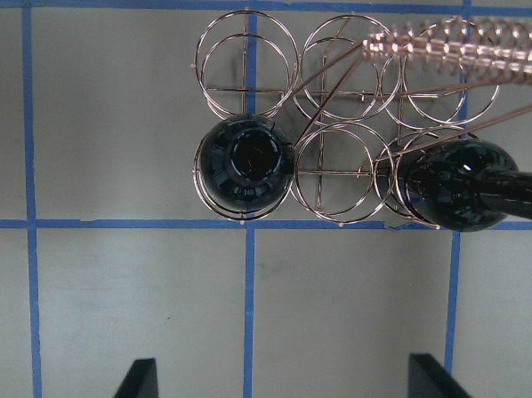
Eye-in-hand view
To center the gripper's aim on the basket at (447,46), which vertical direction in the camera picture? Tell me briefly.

Up, as the camera sees it.

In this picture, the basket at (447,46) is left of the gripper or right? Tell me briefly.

Confirmed: right.

